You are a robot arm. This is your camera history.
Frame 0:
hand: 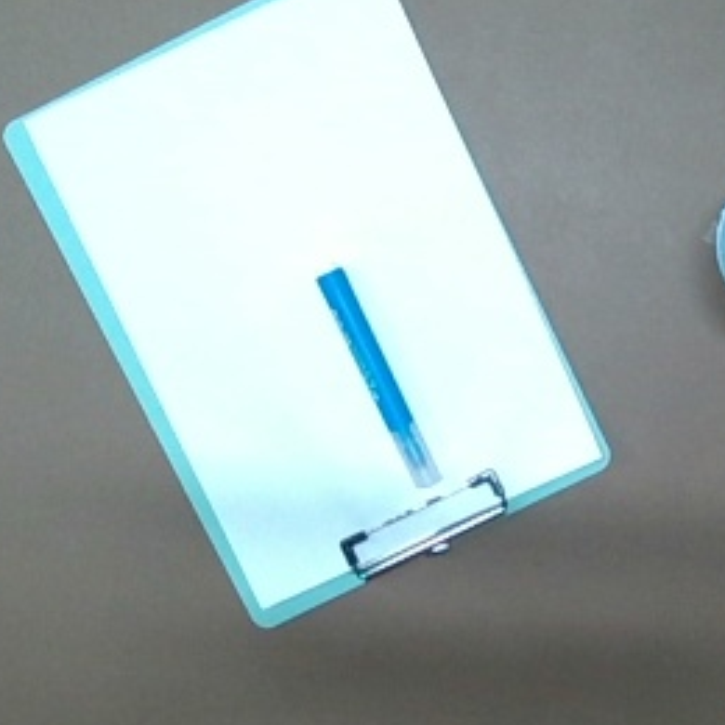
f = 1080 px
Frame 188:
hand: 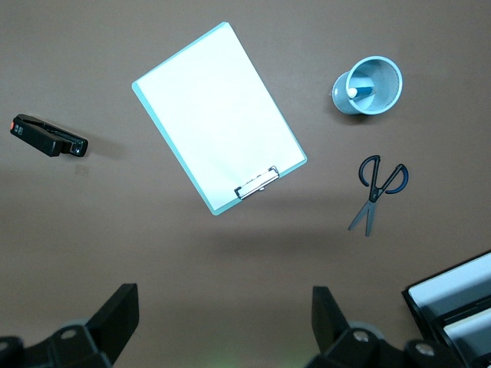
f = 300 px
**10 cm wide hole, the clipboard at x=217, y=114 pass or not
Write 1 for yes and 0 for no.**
0

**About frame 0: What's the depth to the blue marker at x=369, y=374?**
Around 58.3 cm

